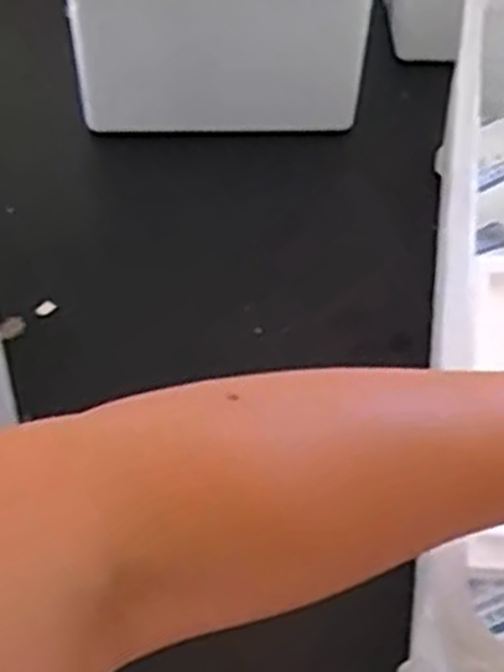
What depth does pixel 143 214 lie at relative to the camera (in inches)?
36.00

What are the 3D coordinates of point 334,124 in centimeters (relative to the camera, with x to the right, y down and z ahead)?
(7.9, -20.0, 87.1)

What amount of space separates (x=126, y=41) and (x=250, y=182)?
0.617 ft

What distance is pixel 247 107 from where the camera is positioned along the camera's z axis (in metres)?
0.857

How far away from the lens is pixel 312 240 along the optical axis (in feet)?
3.042

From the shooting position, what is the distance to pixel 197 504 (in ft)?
0.789

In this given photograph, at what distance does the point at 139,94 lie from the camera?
0.835 metres

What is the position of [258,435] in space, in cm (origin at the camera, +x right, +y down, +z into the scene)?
(0.2, 2.7, 25.9)

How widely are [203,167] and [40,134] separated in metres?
0.155

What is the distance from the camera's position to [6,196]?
88.8 cm

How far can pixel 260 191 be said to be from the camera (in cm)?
90.8

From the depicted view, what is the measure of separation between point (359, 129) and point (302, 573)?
2.182ft

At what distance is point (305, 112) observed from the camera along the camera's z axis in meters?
0.861

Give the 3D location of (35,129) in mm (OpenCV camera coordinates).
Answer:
(-200, -193, 866)

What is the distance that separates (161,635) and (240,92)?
2.161 ft

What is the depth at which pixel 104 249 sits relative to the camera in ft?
3.024

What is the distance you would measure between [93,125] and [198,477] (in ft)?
2.202
